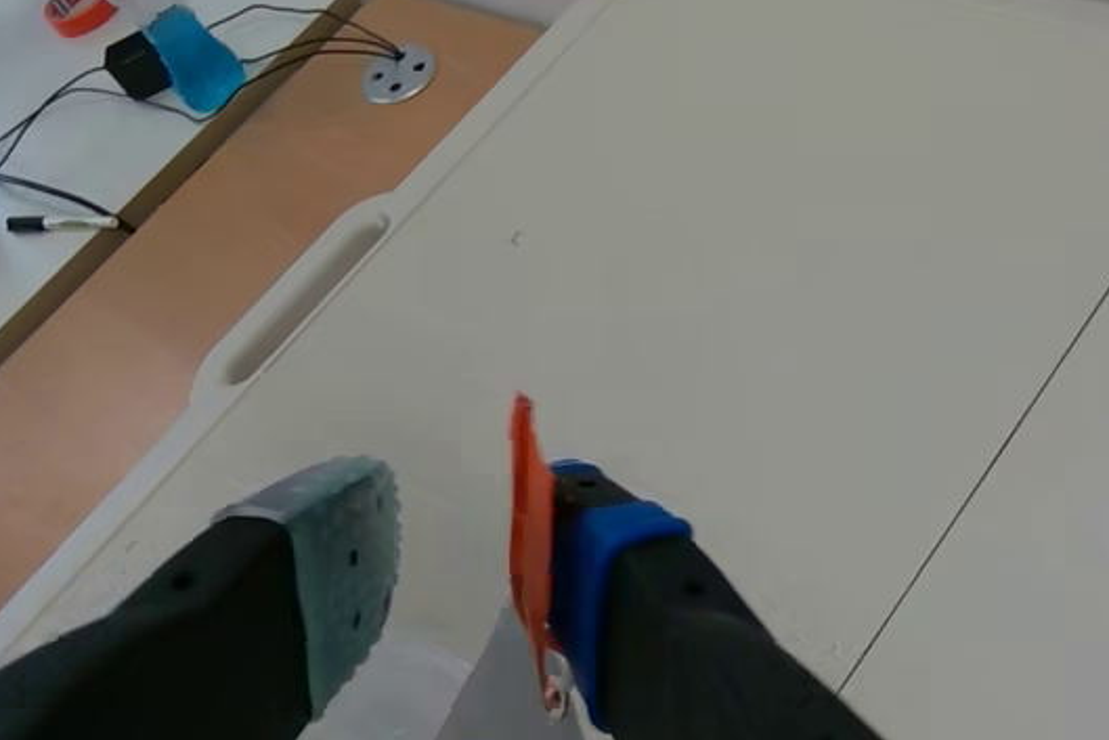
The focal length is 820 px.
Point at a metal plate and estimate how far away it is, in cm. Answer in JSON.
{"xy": [390, 80], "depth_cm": 77.7}
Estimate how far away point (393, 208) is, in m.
0.375
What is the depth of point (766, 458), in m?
0.278
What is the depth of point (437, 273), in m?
0.353
